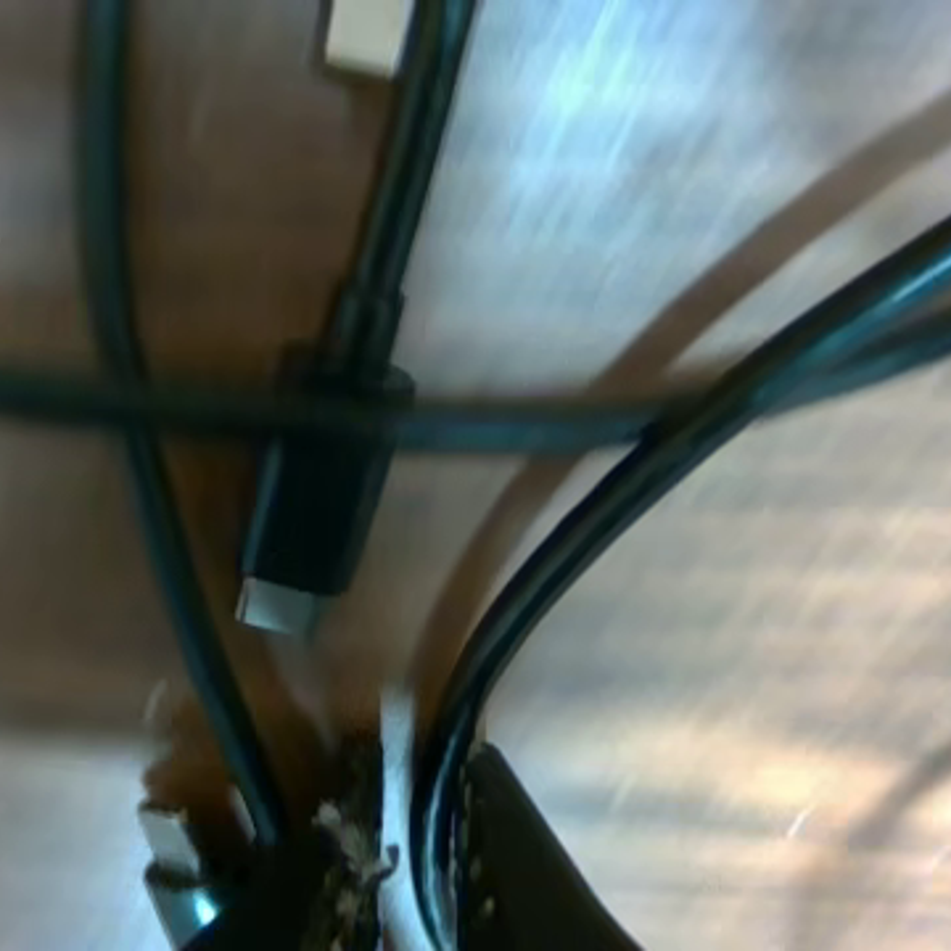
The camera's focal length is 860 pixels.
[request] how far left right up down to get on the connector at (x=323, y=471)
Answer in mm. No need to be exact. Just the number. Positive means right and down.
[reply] -9, -37
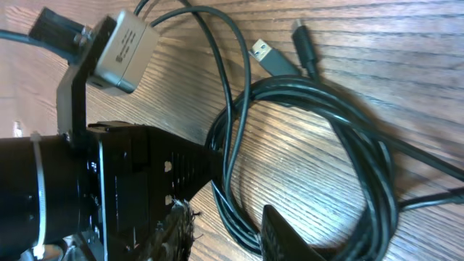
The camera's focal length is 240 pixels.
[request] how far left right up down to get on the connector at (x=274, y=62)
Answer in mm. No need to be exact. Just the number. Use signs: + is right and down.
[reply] 29, -47
